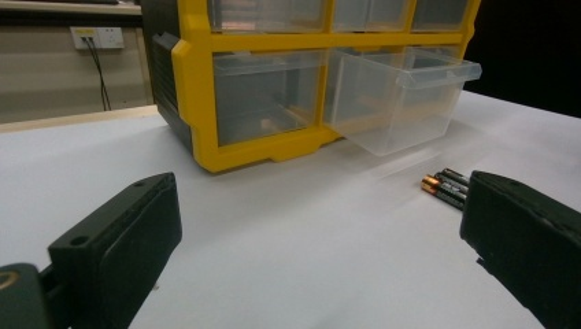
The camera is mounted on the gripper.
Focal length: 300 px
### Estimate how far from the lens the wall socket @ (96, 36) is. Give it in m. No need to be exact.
1.06 m

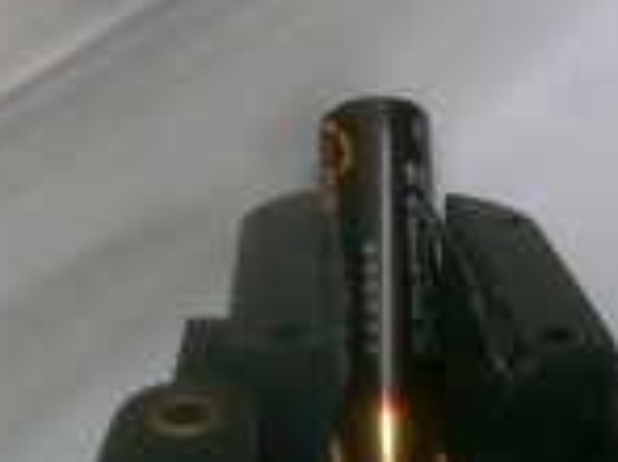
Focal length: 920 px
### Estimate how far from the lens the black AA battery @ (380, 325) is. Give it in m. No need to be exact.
0.09 m

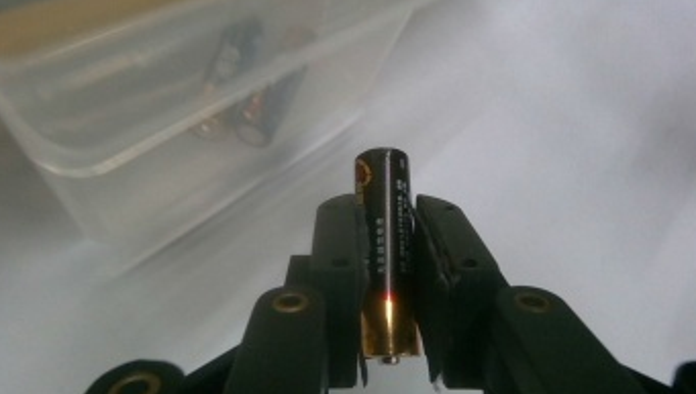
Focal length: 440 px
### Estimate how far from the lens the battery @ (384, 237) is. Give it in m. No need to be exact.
0.09 m

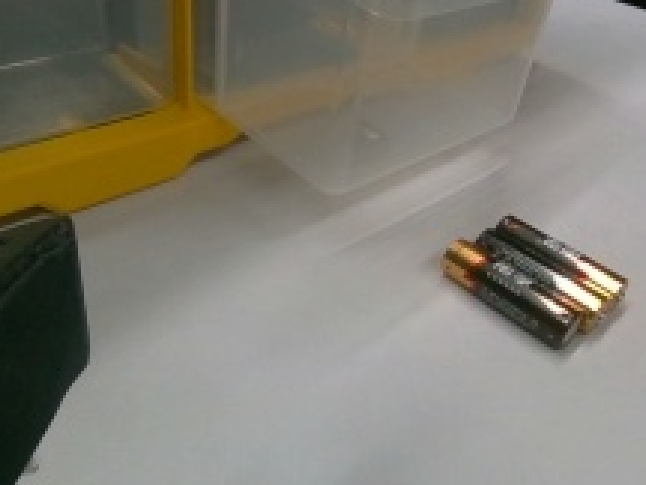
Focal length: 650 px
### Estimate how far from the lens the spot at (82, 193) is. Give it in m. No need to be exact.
0.24 m

